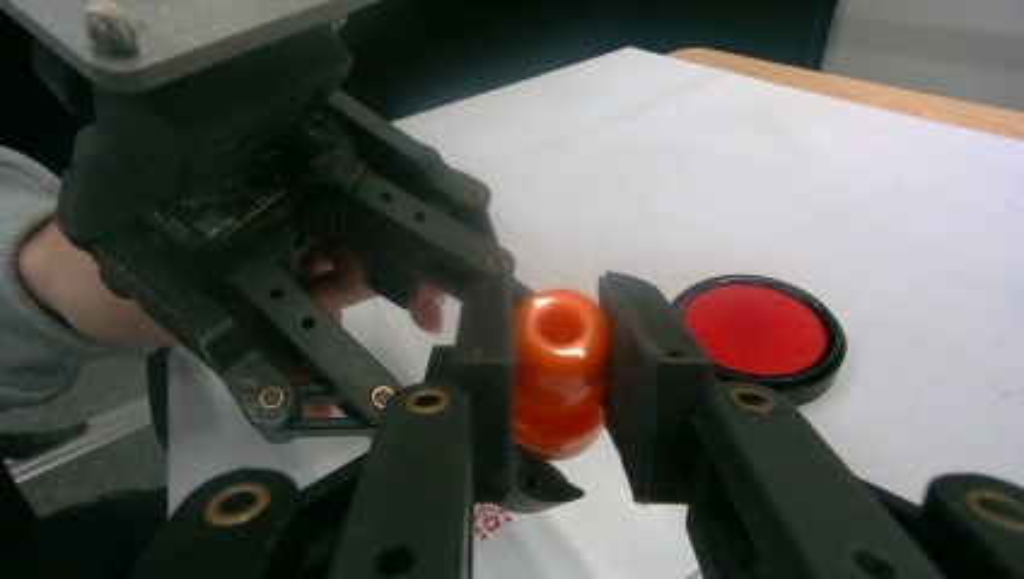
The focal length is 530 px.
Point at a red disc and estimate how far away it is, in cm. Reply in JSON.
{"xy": [759, 331], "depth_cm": 21.3}
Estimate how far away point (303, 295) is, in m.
0.114
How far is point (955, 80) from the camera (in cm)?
136.4
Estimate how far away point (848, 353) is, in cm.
21.3
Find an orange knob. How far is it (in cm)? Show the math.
Pixel: (563, 336)
Opposite edges: (560, 457), (564, 291)
Span in the image = √((564 - 560)² + (457 - 291)²) = 166 px
Actual span ≈ 3.1 cm
Depth = focal length · actual span / span in the image = 530 · 3.1 / 166 = 9.9 cm
